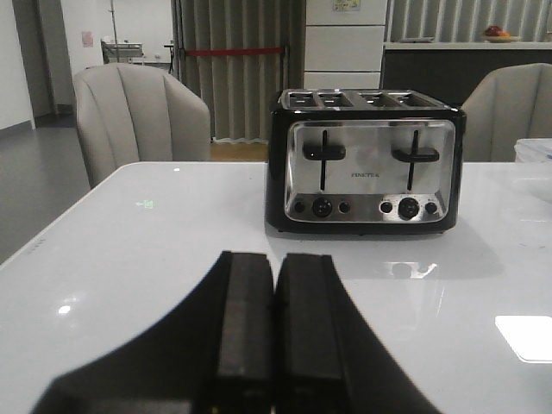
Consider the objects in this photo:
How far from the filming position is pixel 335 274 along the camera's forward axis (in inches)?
4.13

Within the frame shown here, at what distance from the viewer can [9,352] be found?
370mm

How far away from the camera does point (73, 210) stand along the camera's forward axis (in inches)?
26.30

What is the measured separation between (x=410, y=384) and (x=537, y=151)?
0.794 meters

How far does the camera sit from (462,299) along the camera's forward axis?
0.448 meters

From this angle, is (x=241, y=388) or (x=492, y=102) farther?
(x=492, y=102)

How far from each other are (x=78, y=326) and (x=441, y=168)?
0.453m

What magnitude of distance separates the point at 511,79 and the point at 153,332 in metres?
1.814

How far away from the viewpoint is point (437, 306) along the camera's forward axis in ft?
1.431

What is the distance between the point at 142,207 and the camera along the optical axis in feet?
2.234

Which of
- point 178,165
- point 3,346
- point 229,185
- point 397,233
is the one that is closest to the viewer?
point 3,346

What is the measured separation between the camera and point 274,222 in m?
0.580

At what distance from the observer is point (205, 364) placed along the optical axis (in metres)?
0.068

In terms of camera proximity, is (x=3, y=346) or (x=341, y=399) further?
(x=3, y=346)

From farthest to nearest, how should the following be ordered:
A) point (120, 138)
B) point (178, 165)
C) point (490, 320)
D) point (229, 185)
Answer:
1. point (120, 138)
2. point (178, 165)
3. point (229, 185)
4. point (490, 320)

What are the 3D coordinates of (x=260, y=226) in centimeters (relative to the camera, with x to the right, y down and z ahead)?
(-2.3, 5.7, 61.7)

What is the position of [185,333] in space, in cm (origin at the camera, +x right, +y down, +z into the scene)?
(-1.7, 2.7, 7.8)

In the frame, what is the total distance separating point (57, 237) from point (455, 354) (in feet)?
1.661

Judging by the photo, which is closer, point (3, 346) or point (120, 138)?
point (3, 346)

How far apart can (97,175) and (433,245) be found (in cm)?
104.0

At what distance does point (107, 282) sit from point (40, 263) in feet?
0.346

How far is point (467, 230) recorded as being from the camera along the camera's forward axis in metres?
0.608

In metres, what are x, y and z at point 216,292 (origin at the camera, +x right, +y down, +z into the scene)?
(-0.013, 0.023, 0.094)
